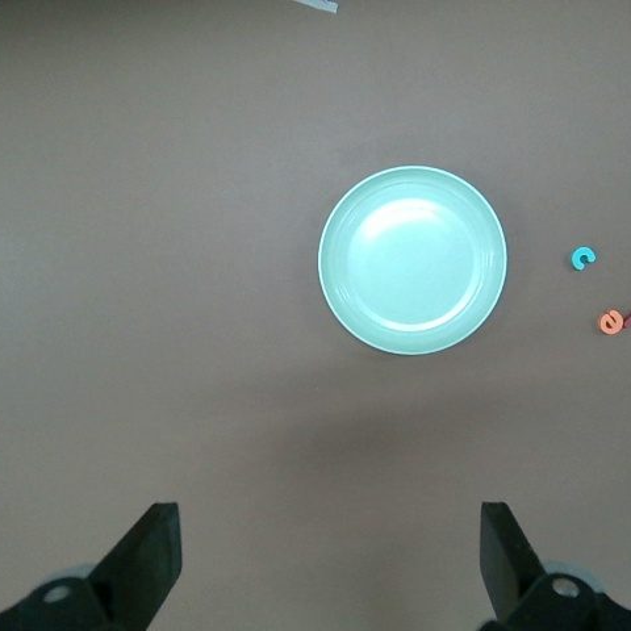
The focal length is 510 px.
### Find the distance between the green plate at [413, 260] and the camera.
Estimated at 21.6 in.

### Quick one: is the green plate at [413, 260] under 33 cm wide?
yes

